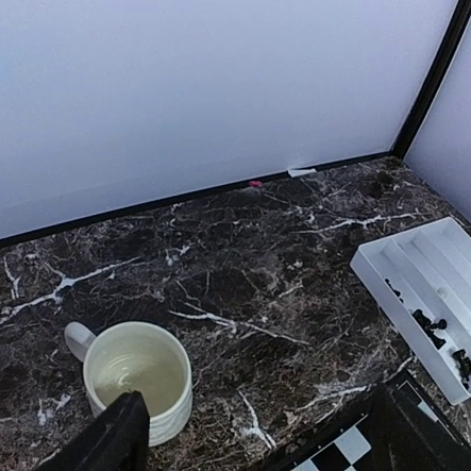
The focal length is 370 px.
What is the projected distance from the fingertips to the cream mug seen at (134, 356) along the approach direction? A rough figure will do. approx. 17 cm
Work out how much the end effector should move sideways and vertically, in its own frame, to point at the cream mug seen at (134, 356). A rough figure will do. 11 cm left, then 16 cm down
